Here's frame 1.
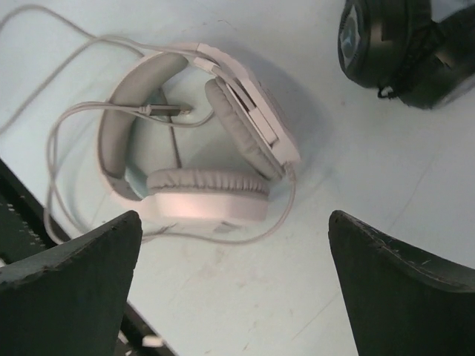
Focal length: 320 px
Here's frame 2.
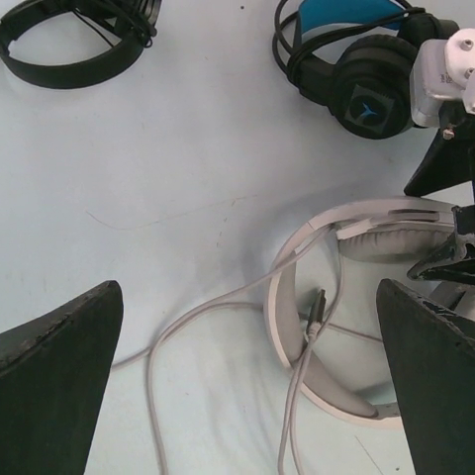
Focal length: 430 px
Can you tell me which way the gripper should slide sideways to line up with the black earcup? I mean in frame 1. right
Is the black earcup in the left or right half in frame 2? right
